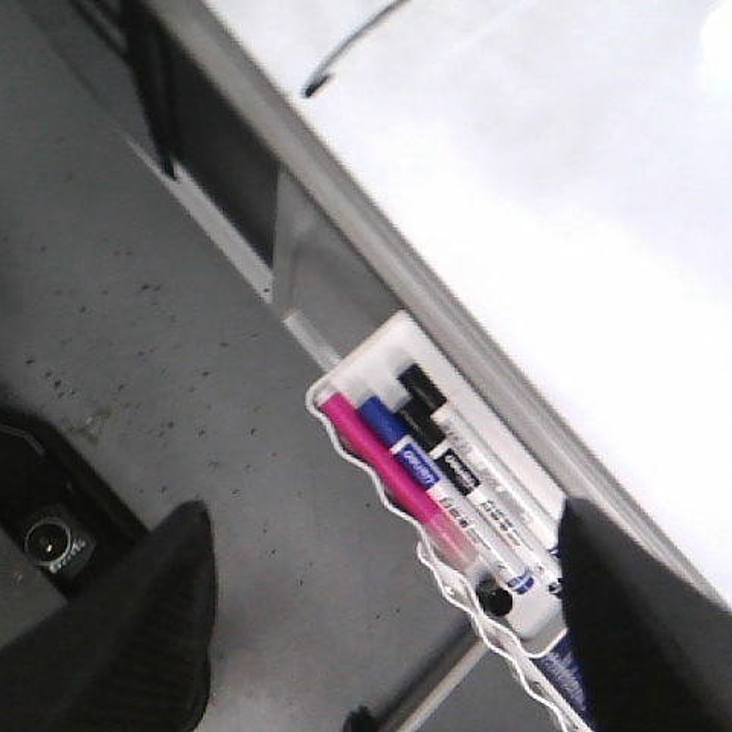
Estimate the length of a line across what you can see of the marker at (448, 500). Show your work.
Real size ≈ 14.1 cm
Edge pixels: (362, 402), (526, 589)
Size in pixels = sqrt((526 - 362)^2 + (589 - 402)^2) = 249 px
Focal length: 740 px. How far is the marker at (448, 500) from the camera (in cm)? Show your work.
Depth = focal length * real size / size in pixels = 740 * 14.1 / 249 = 41.9 cm
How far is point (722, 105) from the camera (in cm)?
22.3
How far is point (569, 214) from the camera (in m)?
0.256
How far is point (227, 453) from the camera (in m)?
1.051
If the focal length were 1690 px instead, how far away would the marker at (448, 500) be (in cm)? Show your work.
Depth = focal length * real size / size in pixels = 1690 * 14.1 / 249 = 95.7 cm
